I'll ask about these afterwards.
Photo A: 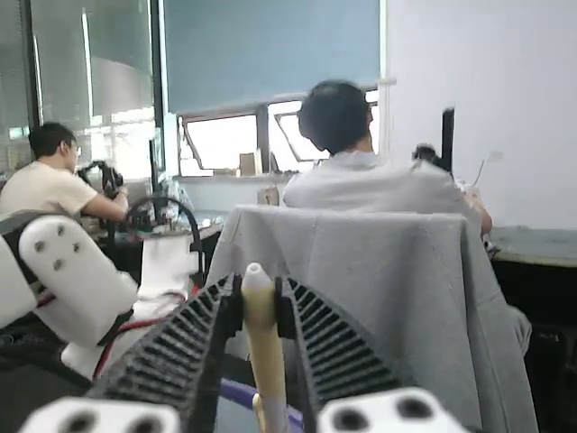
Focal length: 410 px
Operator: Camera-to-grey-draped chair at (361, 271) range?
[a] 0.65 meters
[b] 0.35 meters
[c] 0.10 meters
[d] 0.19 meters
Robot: [a] 0.65 meters
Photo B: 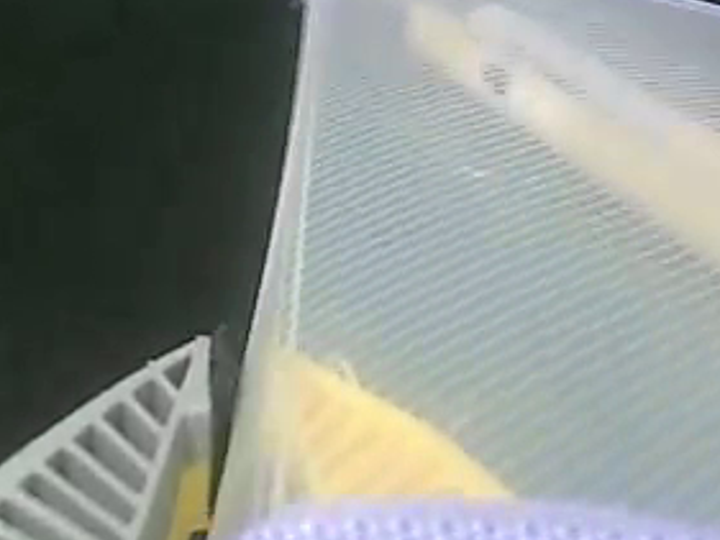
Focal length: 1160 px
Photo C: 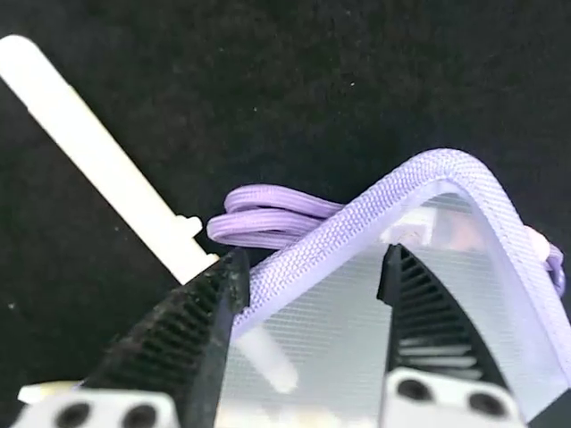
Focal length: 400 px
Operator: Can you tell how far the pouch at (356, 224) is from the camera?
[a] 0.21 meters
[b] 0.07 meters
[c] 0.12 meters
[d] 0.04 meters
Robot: [c] 0.12 meters
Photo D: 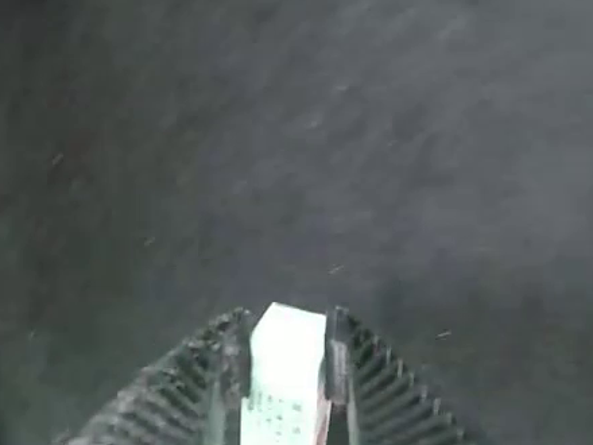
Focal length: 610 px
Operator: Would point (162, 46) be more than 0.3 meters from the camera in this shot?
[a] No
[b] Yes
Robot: [a] No
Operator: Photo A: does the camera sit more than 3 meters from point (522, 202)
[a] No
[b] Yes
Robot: [a] No
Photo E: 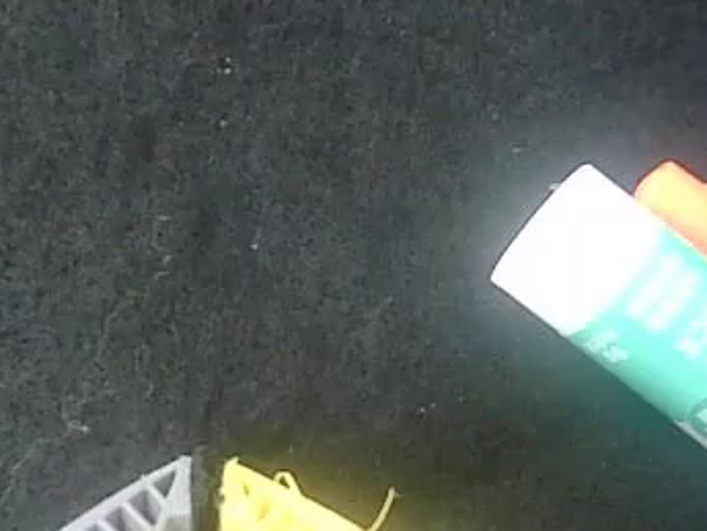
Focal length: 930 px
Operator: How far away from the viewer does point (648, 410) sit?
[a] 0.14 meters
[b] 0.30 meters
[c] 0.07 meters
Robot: [a] 0.14 meters
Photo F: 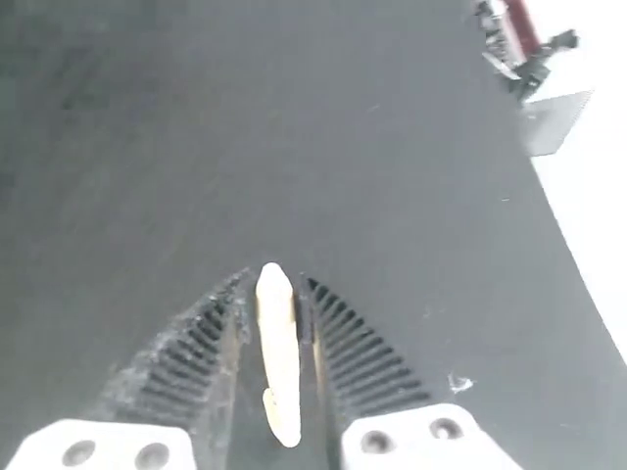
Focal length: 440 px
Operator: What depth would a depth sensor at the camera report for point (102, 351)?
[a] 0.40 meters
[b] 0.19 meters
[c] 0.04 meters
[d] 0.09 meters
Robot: [b] 0.19 meters
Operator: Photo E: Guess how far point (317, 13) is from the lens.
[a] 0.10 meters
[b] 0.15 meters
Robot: [b] 0.15 meters
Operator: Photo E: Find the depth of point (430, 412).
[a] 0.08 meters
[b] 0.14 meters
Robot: [b] 0.14 meters
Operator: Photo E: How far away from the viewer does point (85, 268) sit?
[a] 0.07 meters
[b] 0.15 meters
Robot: [b] 0.15 meters
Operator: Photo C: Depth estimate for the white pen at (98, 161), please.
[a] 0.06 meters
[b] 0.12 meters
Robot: [b] 0.12 meters
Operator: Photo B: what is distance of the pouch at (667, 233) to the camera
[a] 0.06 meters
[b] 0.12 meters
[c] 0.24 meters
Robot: [c] 0.24 meters
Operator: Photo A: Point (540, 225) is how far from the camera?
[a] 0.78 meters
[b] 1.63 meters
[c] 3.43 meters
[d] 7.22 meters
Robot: [b] 1.63 meters
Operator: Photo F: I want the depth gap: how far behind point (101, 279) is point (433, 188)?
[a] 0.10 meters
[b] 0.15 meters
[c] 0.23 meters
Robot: [a] 0.10 meters
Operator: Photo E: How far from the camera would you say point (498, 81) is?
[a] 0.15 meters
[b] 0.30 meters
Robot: [a] 0.15 meters
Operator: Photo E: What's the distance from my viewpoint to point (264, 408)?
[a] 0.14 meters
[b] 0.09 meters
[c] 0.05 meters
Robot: [a] 0.14 meters
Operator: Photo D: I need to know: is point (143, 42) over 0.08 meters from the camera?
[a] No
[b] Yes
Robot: [b] Yes
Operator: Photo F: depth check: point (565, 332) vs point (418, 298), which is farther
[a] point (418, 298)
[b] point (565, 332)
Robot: [b] point (565, 332)
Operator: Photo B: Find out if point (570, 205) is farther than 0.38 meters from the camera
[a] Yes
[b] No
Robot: [b] No
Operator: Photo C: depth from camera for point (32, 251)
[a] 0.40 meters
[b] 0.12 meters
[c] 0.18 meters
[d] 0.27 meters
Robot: [b] 0.12 meters
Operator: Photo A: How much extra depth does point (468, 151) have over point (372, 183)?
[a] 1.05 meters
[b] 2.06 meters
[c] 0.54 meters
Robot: [a] 1.05 meters
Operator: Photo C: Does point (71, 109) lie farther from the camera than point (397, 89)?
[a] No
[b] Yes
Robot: [a] No
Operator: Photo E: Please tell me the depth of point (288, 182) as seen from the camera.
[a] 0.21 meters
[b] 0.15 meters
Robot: [b] 0.15 meters
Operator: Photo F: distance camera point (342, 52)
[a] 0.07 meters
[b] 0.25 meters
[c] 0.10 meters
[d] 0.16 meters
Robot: [b] 0.25 meters
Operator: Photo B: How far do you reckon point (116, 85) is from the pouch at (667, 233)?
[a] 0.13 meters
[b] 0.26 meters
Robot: [a] 0.13 meters
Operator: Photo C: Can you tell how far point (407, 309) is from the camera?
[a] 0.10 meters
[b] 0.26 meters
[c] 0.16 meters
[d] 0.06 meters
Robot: [a] 0.10 meters
